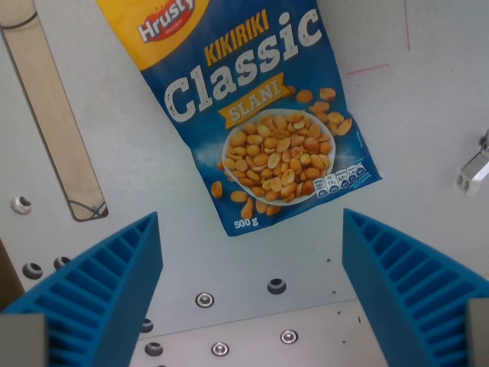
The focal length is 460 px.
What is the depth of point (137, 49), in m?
0.32
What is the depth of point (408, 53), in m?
0.36
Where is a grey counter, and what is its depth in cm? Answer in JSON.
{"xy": [420, 130], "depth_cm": 38.5}
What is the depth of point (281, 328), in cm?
46.0
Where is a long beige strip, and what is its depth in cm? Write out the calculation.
Position in the image: (53, 115)
Endpoints: (34, 115), (69, 102)
Size in the image = √((69 − 34)² + (115 − 102)²) = 37 px
True size ≈ 3.1 cm
Depth = focal length × true size ÷ size in the image = 460 × 3.1 ÷ 37 = 38.5 cm
